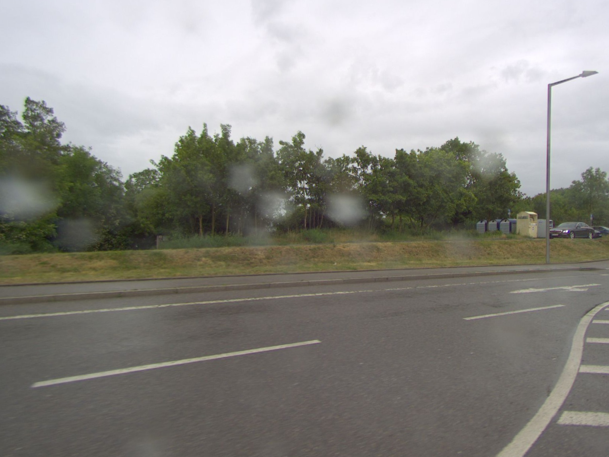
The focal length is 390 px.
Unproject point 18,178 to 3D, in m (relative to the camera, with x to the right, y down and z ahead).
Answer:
(-11.98, -2.01, 17.09)

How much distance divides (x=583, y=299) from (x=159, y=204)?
18430 mm

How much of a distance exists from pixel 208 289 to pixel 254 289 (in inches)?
40.0

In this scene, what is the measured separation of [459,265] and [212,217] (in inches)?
533

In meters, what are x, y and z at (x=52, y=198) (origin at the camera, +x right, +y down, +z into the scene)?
(-10.95, -1.27, 17.66)

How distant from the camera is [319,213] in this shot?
2641 cm

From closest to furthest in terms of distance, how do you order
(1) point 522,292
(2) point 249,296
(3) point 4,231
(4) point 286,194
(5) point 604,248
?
(2) point 249,296 < (1) point 522,292 < (3) point 4,231 < (4) point 286,194 < (5) point 604,248

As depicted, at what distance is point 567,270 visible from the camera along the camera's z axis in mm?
14327

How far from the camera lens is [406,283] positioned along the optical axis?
10.1 m

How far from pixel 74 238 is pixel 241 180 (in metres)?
15.1

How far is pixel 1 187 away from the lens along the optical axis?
15781 mm

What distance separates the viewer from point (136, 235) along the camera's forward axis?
31.5 m

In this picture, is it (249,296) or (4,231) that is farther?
(4,231)

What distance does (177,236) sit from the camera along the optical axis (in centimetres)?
1941

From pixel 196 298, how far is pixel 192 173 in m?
12.3

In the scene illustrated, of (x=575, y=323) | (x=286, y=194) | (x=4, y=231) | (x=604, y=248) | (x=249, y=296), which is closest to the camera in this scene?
(x=575, y=323)

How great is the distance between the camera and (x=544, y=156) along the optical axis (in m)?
17.8

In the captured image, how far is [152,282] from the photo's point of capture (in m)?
9.13

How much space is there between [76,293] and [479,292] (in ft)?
28.3

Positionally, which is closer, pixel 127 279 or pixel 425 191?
pixel 127 279

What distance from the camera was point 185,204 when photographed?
21.3 m

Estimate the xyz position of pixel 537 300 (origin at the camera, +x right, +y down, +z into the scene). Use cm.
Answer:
(486, 144, 790)
